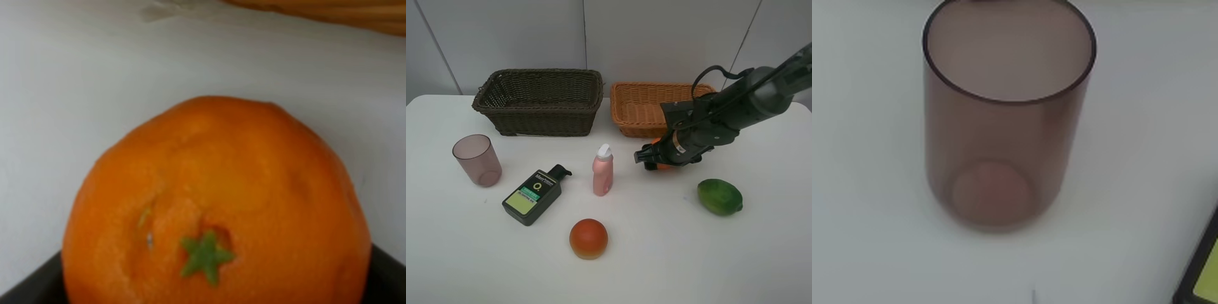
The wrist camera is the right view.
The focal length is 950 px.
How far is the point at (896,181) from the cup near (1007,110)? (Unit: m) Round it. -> 0.12 m
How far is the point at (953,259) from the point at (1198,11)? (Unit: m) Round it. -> 0.22 m
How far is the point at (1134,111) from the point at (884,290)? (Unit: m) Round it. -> 0.17 m
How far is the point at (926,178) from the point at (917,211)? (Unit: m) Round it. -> 0.02 m
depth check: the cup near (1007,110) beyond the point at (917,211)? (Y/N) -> N
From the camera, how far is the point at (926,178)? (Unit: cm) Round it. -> 47 cm
